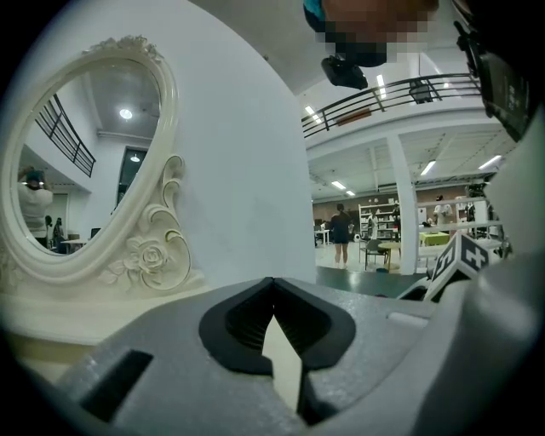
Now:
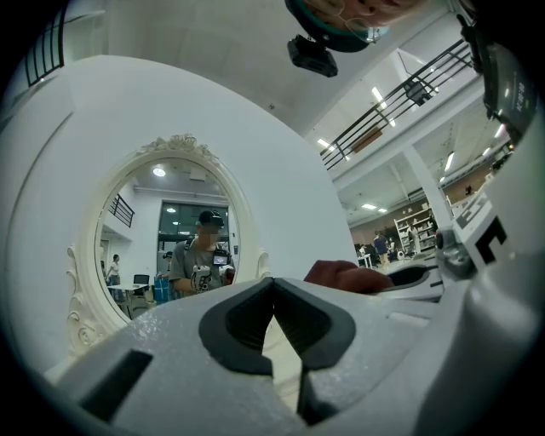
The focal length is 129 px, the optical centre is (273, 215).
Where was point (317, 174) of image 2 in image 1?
[286, 116]
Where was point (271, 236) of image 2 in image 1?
[198, 147]
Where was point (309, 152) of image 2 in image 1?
[285, 95]
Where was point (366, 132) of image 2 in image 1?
[356, 110]
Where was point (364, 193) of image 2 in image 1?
[337, 171]
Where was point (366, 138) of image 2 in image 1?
[354, 115]
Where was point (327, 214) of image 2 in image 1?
[287, 156]
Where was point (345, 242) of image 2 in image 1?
[302, 194]
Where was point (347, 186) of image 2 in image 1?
[321, 158]
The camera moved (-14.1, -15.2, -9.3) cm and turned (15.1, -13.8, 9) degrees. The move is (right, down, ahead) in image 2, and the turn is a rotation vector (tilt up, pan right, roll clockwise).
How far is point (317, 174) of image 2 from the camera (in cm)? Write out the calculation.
In image 1: (286, 116)
Lens distortion: too large to triangulate
Depth by eye ≈ 91.7 cm
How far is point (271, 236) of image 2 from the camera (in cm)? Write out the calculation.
In image 1: (198, 147)
Lens distortion: too large to triangulate
Depth by eye ≈ 49.2 cm
